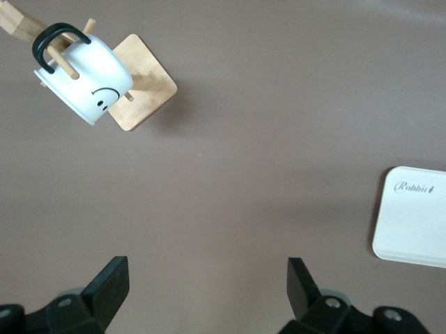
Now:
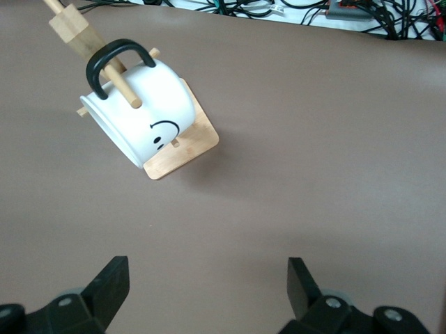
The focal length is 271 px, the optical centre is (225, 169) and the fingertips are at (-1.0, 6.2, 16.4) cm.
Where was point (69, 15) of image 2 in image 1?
[6, 10]
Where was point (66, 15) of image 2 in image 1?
[4, 10]
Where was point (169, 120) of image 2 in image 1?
[107, 87]
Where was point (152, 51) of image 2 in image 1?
[88, 24]
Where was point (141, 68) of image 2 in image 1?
[79, 45]
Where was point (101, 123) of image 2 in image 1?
[54, 92]
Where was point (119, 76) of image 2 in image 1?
[59, 55]
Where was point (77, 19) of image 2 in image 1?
[13, 12]
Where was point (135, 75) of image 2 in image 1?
[75, 51]
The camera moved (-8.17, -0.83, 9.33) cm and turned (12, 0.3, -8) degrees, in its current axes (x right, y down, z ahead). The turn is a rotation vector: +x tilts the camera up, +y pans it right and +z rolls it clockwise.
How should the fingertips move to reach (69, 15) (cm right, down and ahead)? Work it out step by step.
In image 1: (6, 10)
Lens distortion: small
Corrected for the turn = (6, 10) rotated by (-12, -0.3, 8) degrees = (44, 53)
Shift in y = 53 - 15 = 38 px
Pixels from centre = 53 - 169 = -116 px
Depth = (focal length * move down - pixels from centre * move ahead) / shift = (271 * (-0.83) - (-116) * 9.33) / 38 = (-224.93 - (-1082.28)) / 38 = 857.35 / 38 = 22.6 cm
Right of the camera ~ -13.2 cm
Down from the camera ~ -13.1 cm
Offset = (right, down, depth) - fingertips = (-13.2, -13.1, 22.6) - (-1.0, 6.2, 16.4) = (-12.2, -19.3, 6.2) cm
Would closing now pinch that exact spot? no
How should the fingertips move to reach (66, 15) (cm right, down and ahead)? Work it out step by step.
In image 1: (4, 10)
Lens distortion: small
Corrected for the turn = (4, 10) rotated by (-12, -0.3, 8) degrees = (42, 53)
Shift in y = 53 - 15 = 38 px
Pixels from centre = 53 - 169 = -116 px
Depth = (focal length * move down - pixels from centre * move ahead) / shift = (271 * (-0.83) - (-116) * 9.33) / 38 = (-224.93 - (-1082.28)) / 38 = 857.35 / 38 = 22.6 cm
Right of the camera ~ -13.4 cm
Down from the camera ~ -13.1 cm
Offset = (right, down, depth) - fingertips = (-13.4, -13.1, 22.6) - (-1.0, 6.2, 16.4) = (-12.4, -19.3, 6.2) cm
Would closing now pinch that exact spot? no
